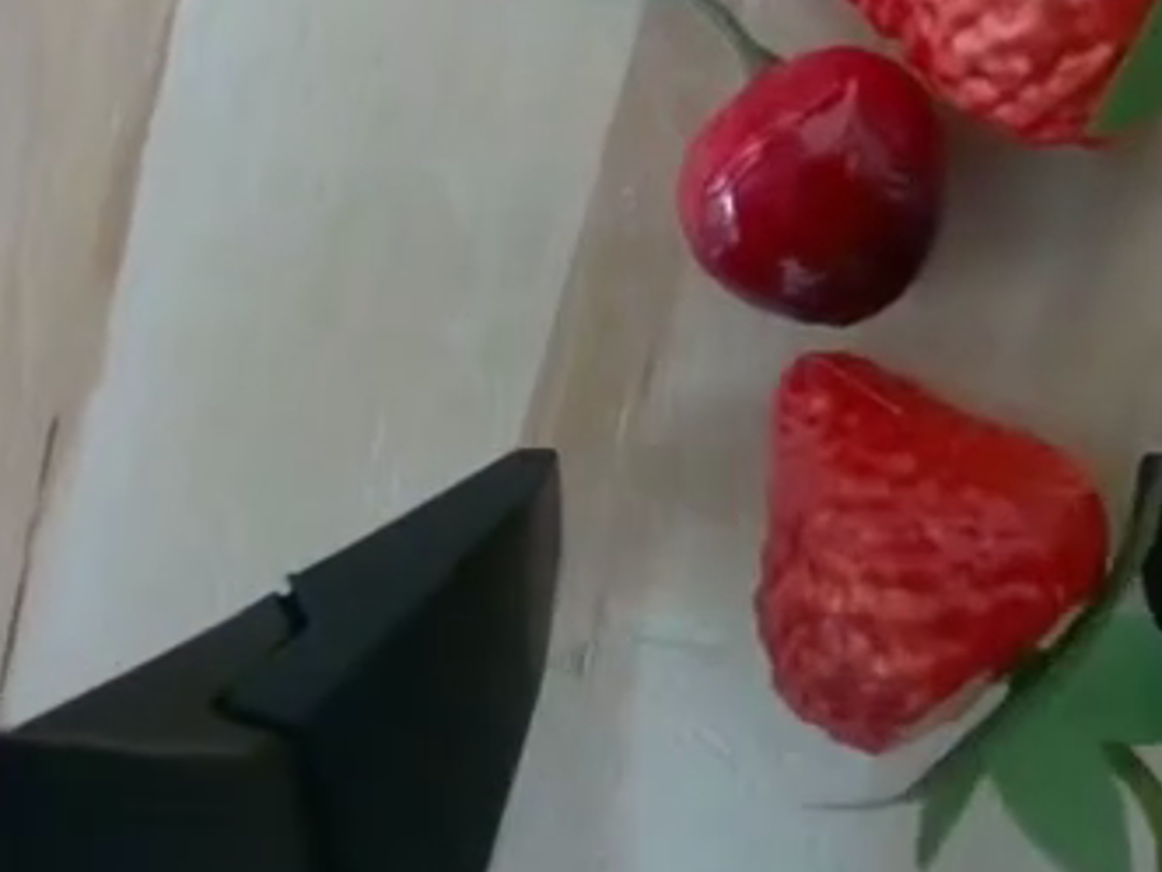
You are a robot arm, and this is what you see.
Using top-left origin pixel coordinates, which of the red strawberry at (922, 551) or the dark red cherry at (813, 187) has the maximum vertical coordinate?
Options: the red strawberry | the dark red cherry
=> the red strawberry
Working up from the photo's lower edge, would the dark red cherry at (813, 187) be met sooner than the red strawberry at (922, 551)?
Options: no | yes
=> no
